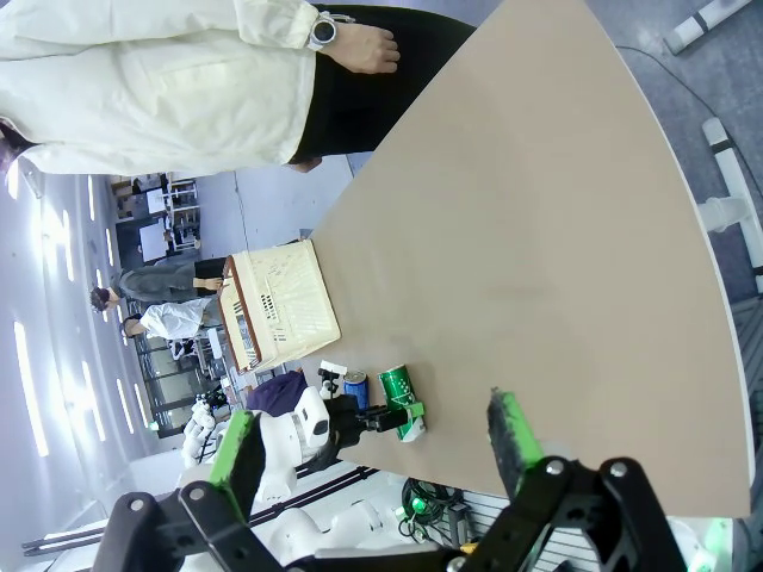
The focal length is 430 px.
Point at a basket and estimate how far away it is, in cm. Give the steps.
Pixel: (280, 304)
Edges: (258, 250), (292, 359)
Apparent size = sqrt((292 - 258)^2 + (359 - 250)^2) = 114 px
Actual size: about 26.6 cm
Depth = focal length * actual size / apparent size = 430 * 26.6 / 114 = 100.3 cm
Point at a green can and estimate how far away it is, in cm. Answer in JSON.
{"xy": [399, 386], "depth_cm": 74.9}
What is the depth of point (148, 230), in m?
6.493
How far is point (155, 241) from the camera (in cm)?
657.0
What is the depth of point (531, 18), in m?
0.379
